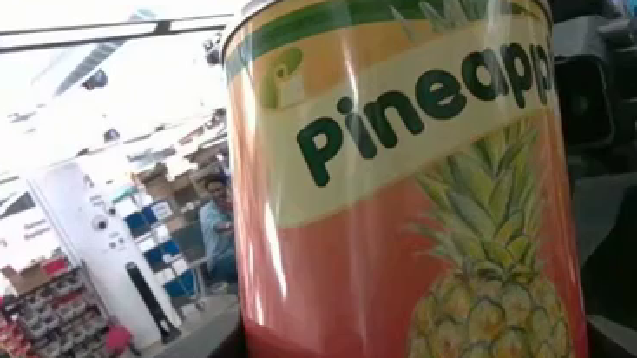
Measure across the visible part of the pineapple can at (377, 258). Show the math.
Actual size ≈ 5.6 cm
Endpoints: (239, 268), (575, 245)
Size in pixels = sqrt((575 - 239)^2 + (268 - 245)^2) = 337 px
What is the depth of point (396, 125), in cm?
8.3
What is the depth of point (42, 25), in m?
3.094
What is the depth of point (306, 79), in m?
0.086
